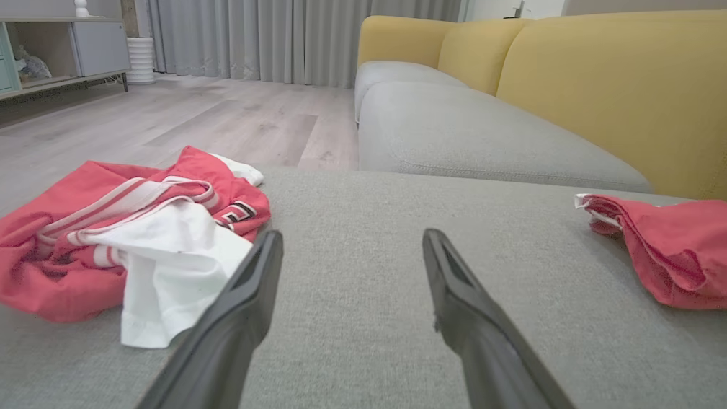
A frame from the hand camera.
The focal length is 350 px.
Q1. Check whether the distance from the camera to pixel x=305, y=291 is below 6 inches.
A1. No

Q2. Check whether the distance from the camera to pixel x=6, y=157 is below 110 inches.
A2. Yes

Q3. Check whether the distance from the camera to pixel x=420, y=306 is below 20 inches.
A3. Yes

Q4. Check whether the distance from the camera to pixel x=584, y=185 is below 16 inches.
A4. No

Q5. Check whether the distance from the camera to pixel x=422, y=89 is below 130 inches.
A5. Yes

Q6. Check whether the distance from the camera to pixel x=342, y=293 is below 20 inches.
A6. Yes

